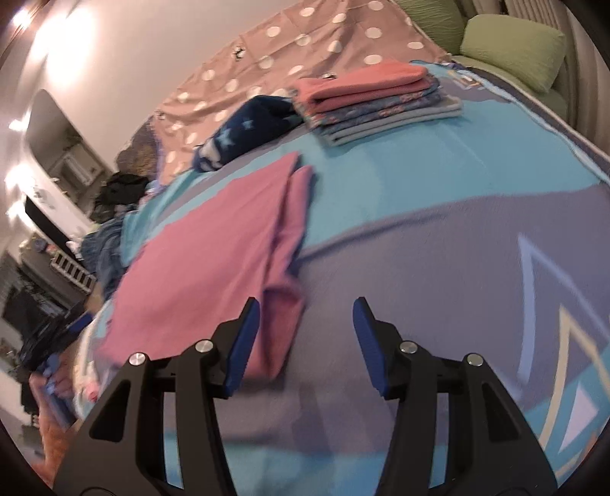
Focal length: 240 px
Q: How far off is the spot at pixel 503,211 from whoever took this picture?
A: Estimated at 14.3 centimeters.
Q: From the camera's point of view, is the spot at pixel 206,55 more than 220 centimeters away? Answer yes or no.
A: no
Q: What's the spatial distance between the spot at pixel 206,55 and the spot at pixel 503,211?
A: approx 145.9 centimeters
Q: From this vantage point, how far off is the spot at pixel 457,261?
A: Estimated at 13.8 centimeters.
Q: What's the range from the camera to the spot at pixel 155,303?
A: Depth: 27.7 centimeters.
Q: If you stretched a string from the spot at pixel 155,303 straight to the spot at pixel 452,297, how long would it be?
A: I get 34.8 centimeters.
